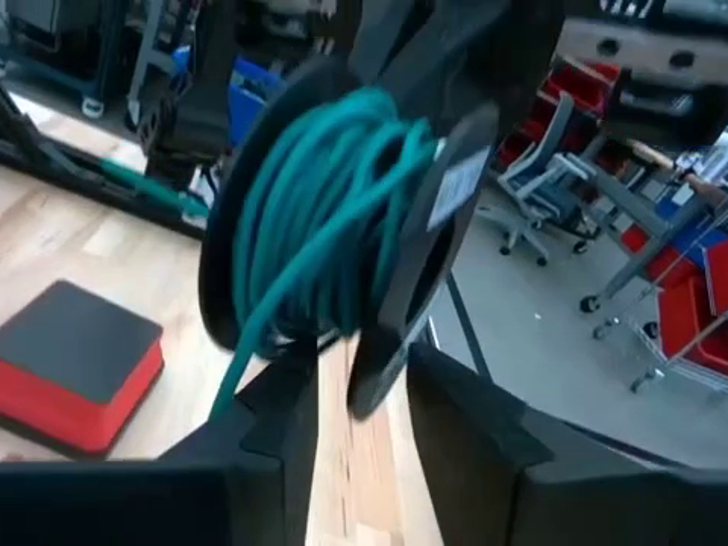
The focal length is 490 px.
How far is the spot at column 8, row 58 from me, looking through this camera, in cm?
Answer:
The camera sees the spot at column 8, row 58 at a depth of 206.8 centimetres.
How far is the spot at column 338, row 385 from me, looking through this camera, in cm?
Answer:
The camera sees the spot at column 338, row 385 at a depth of 51.7 centimetres.
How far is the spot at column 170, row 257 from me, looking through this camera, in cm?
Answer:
The camera sees the spot at column 170, row 257 at a depth of 54.6 centimetres.
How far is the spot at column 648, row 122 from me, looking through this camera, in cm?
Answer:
The camera sees the spot at column 648, row 122 at a depth of 17.5 centimetres.
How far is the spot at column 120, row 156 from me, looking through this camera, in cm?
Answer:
The camera sees the spot at column 120, row 156 at a depth of 64.6 centimetres.
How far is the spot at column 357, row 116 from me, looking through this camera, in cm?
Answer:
The camera sees the spot at column 357, row 116 at a depth of 9.4 centimetres.
